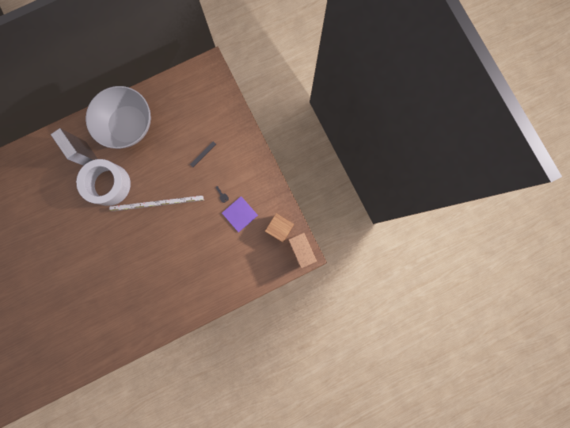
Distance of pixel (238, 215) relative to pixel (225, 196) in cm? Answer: 6 centimeters
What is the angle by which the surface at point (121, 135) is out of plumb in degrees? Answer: 90°
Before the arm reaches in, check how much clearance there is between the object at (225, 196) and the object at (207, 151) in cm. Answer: 8 centimeters
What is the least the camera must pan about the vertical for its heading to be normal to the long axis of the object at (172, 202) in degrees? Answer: 7°
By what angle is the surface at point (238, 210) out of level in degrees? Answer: 0°
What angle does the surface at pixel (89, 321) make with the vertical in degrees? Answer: 90°
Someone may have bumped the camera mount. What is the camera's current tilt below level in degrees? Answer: 85°
